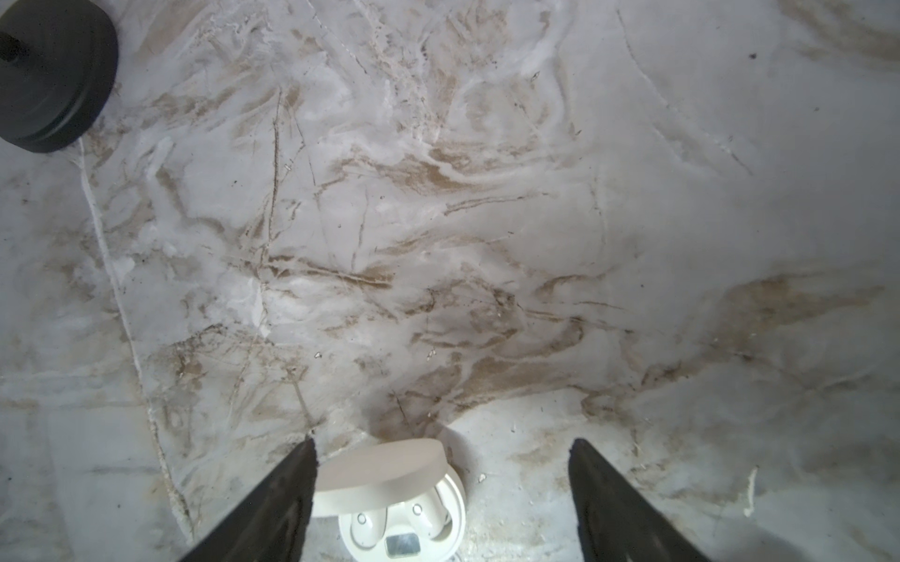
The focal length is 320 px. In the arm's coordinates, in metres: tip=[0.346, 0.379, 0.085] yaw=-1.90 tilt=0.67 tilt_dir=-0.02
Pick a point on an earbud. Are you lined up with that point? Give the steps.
Earbud: at (370, 521)
Spot straight below the gripper: (469, 407)
Gap right in the picture: about -0.040 m
Gap up in the picture: about -0.041 m
Picture right, in the arm's axes = (cos(yaw), sin(yaw)) = (cos(-1.90), sin(-1.90)) = (-0.323, -0.946)
Picture up, in the arm's axes = (-sin(yaw), cos(yaw)) = (0.946, -0.323)
Move = gap right * picture right + gap up * picture up = -0.040 * (-0.323, -0.946) + (-0.041) * (0.946, -0.323) = (-0.026, 0.051) m
Target = tip + move = (0.346, 0.379) + (-0.026, 0.051) = (0.320, 0.430) m
Length of the move = sqrt((-0.026)^2 + 0.051^2) = 0.057 m
Lined up (within 0.02 m)? 0.057 >= 0.02, so no
